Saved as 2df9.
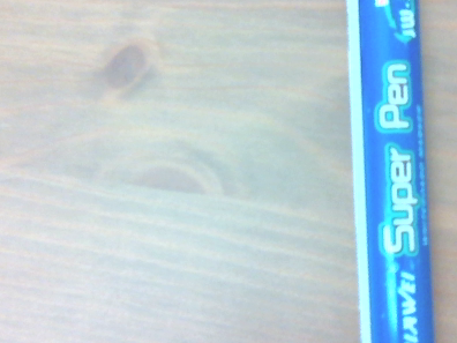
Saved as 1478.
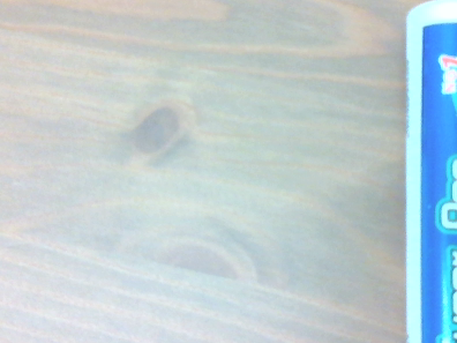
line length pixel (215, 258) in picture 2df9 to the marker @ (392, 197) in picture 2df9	5cm
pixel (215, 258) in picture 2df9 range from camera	17cm
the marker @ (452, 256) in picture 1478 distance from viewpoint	14cm
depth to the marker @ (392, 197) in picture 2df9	16cm
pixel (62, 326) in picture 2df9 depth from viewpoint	18cm
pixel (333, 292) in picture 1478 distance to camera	16cm
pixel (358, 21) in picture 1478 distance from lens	16cm
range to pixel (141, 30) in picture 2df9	18cm
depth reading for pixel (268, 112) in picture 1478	16cm
